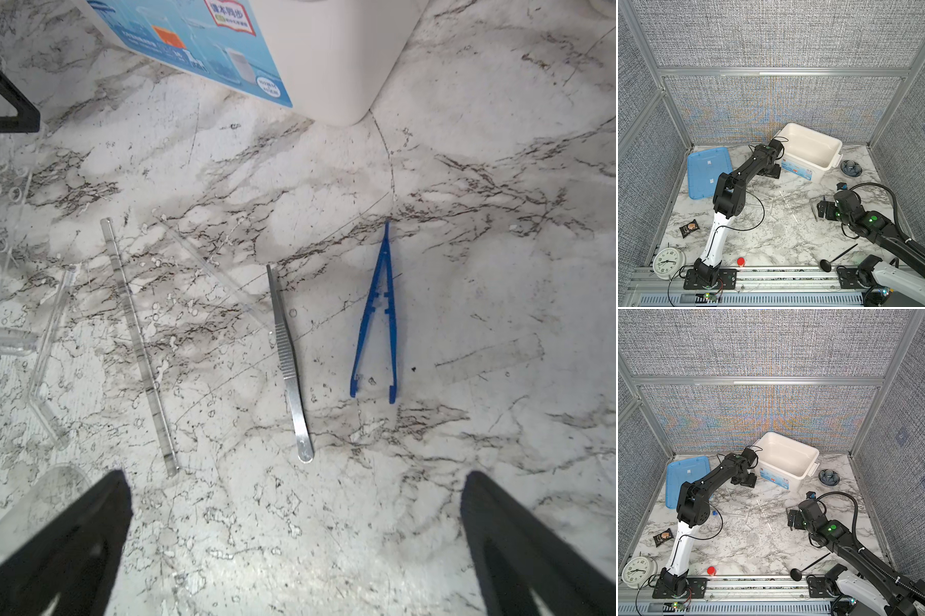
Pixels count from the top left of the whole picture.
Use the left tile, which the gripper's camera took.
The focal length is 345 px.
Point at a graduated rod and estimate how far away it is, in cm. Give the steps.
Position in the image: (139, 347)
Edges: (103, 219), (175, 475)
Size in the image = sqrt((175 - 103)^2 + (475 - 219)^2) = 266 px
Real size ≈ 19.9 cm
Distance from the camera = focal length * real size / size in the image = 345 * 19.9 / 266 = 25.8 cm
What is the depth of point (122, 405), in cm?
25.3
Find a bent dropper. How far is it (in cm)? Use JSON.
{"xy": [49, 341], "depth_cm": 28.0}
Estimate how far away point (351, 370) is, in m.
0.217
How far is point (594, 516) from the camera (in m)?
0.172
